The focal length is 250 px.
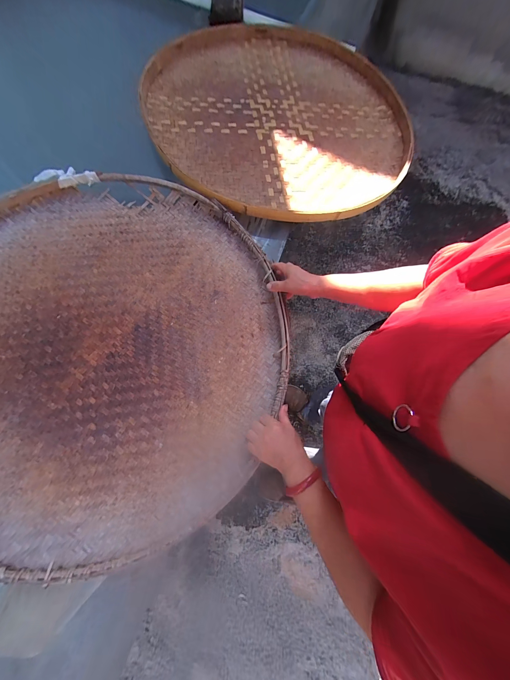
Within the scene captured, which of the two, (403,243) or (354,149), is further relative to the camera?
(403,243)

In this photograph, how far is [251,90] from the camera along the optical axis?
86.9 cm

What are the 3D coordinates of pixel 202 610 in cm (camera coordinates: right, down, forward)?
(-21.1, 109.8, 102.3)

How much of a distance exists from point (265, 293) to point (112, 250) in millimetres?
392

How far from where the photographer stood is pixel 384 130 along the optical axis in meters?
0.852

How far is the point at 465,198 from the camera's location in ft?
5.923

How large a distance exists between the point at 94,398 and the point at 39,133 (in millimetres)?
1922

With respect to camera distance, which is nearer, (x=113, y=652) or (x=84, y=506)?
(x=84, y=506)

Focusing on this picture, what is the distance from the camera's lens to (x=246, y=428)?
20.91 inches

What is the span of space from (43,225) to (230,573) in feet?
4.587

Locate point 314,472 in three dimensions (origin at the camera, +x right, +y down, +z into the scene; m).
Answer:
(0.099, 0.220, 0.418)

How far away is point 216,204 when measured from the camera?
2.111ft

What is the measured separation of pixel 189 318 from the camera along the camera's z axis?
1.934 feet

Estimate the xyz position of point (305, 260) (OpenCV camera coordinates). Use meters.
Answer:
(0.324, -0.503, 1.605)

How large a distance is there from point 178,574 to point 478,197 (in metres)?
2.868

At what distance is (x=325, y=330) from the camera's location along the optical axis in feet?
4.720

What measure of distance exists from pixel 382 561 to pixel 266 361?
1.336 feet

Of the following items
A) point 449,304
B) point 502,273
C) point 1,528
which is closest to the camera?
point 502,273

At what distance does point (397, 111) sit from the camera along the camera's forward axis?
85.0 centimetres

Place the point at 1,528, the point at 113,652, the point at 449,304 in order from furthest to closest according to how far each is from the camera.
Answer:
1. the point at 113,652
2. the point at 1,528
3. the point at 449,304

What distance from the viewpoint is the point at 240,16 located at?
0.932 meters

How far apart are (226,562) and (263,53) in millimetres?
2004

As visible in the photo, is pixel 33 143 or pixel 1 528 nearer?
pixel 1 528
